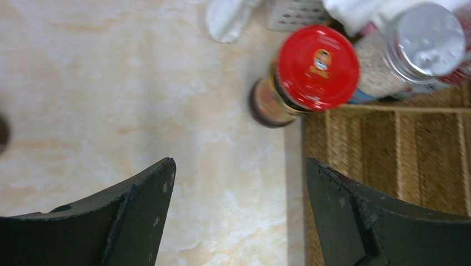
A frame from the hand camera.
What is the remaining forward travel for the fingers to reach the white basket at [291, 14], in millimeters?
207 mm.

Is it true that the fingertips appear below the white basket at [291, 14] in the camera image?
Yes.

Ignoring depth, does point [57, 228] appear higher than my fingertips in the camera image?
No.

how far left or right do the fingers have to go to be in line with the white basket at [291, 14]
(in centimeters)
6.1 cm to the right.

